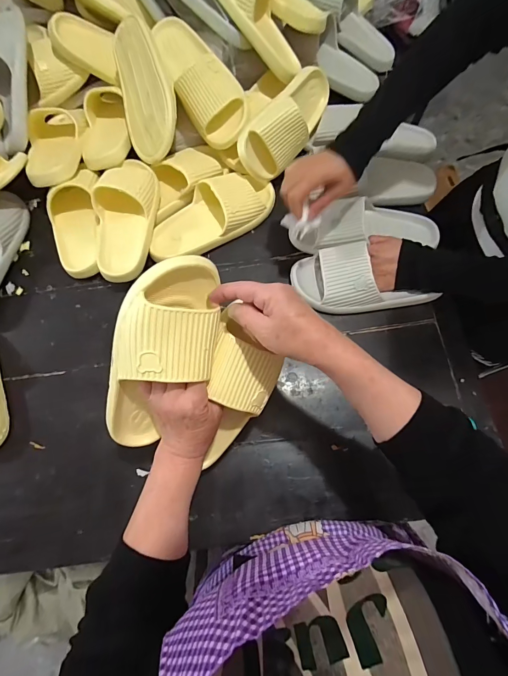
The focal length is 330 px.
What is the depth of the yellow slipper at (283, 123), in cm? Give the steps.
Opposite edges: (327, 80), (244, 168)
Actual size across the view ≈ 22.3 cm
Size in pixels = sqrt((327 - 244)^2 + (168 - 80)^2) = 121 px
Depth = focal length * actual size / size in pixels = 330 * 22.3 / 121 = 60.8 cm
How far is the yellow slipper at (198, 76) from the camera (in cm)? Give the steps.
Opposite edges: (163, 18), (236, 141)
Actual size across the view ≈ 26.1 cm
Size in pixels = sqrt((236 - 163)^2 + (141 - 18)^2) = 143 px
Depth = focal length * actual size / size in pixels = 330 * 26.1 / 143 = 60.2 cm
